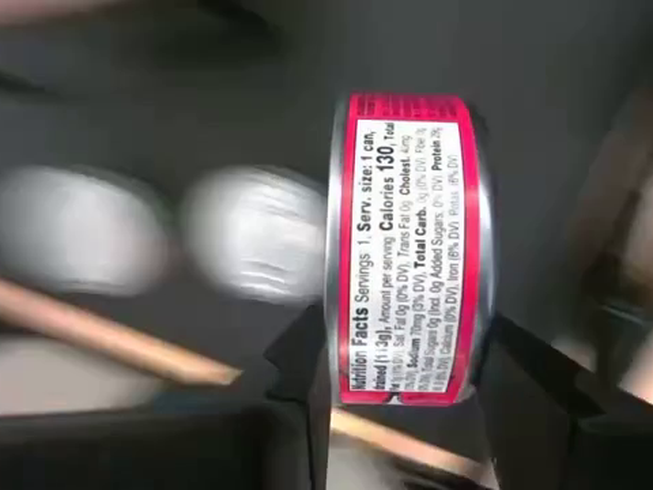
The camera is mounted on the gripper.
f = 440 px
how long is the red-labelled tin at pixel (403, 245)
Measure in inches.

2.6 inches

The red-labelled tin at pixel (403, 245) width, in inches?

1.2 inches

Tell me the distance from the viewpoint to the red-labelled tin at pixel (403, 245). Measure in inches.

3.2 inches

